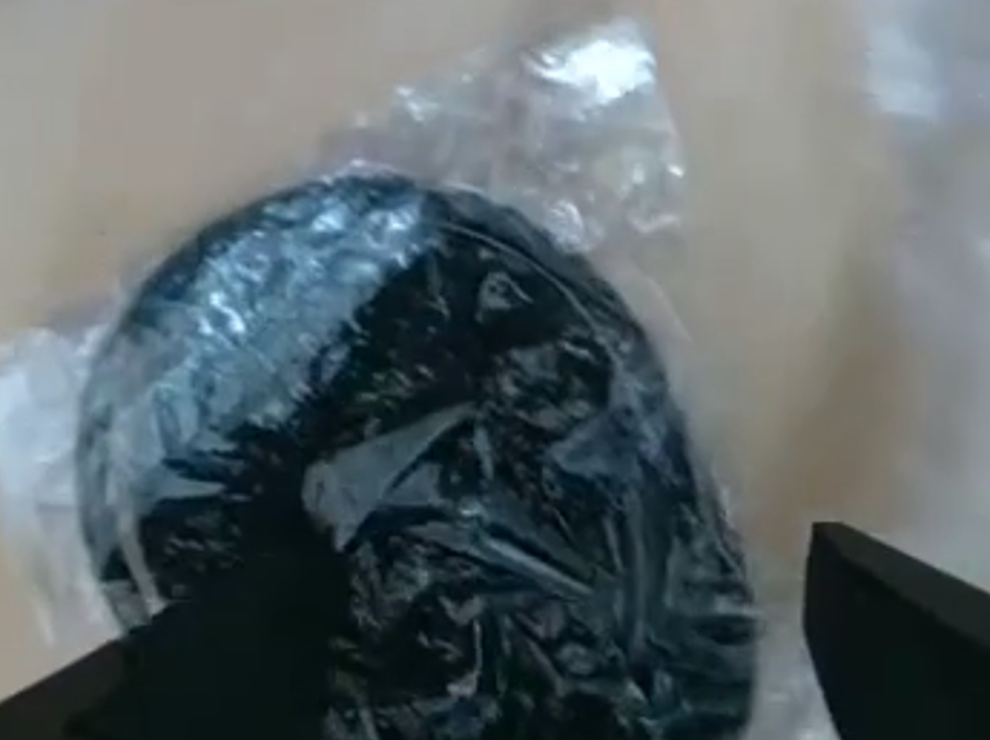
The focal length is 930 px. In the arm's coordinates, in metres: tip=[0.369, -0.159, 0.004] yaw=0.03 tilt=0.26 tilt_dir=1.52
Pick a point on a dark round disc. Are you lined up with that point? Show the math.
Dark round disc: at (414, 529)
Going straight down, the gripper lands at: (567, 556)
Gap right in the picture: about -0.018 m
Gap up in the picture: about 0.004 m
Picture right, in the arm's axes = (cos(yaw), sin(yaw)) = (cos(0.03), sin(0.03)) = (1.000, 0.030)
Picture up, in the arm's axes = (-sin(yaw), cos(yaw)) = (-0.030, 1.000)
Move = gap right * picture right + gap up * picture up = -0.018 * (1.000, 0.030) + 0.004 * (-0.030, 1.000) = (-0.018, 0.003) m
Target = tip + move = (0.369, -0.159) + (-0.018, 0.003) = (0.351, -0.156) m
Distance to move = sqrt((-0.018)^2 + 0.003^2) = 0.018 m
Lined up (within 0.02 m)? 0.018 < 0.02, so yes
